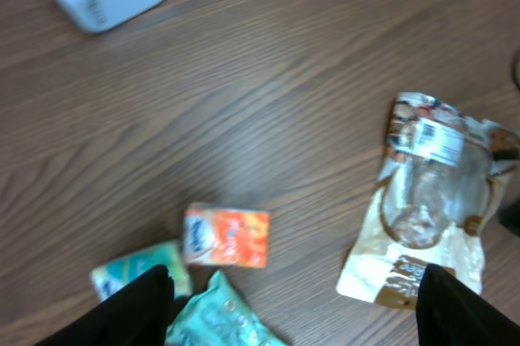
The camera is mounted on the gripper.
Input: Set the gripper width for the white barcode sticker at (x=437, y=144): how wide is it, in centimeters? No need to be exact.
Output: 5 cm
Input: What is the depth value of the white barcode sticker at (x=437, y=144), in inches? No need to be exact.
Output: 13 in
